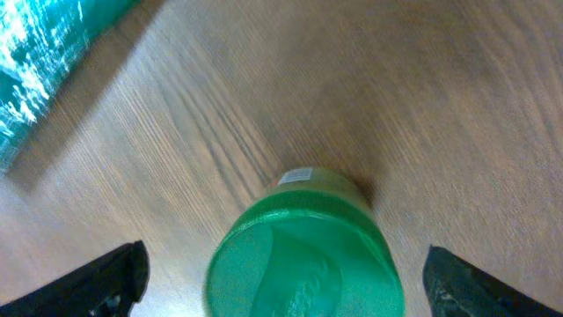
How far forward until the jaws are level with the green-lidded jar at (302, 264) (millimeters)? 7 millimeters or so.
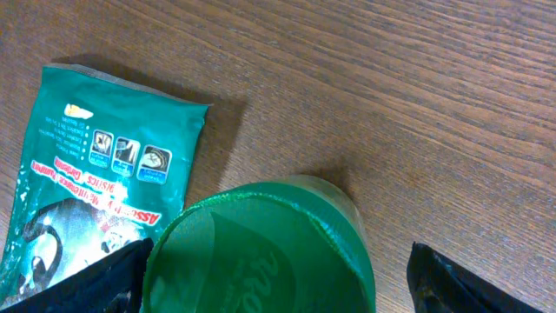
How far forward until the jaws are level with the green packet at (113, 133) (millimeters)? 77 millimeters or so.
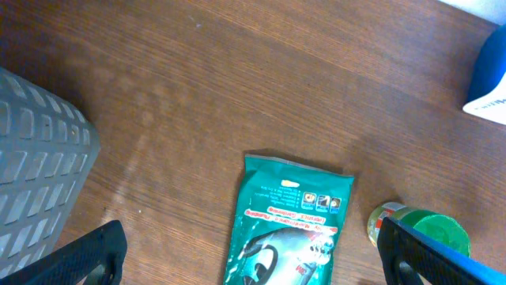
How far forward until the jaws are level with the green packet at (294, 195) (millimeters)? 181 millimeters or so.
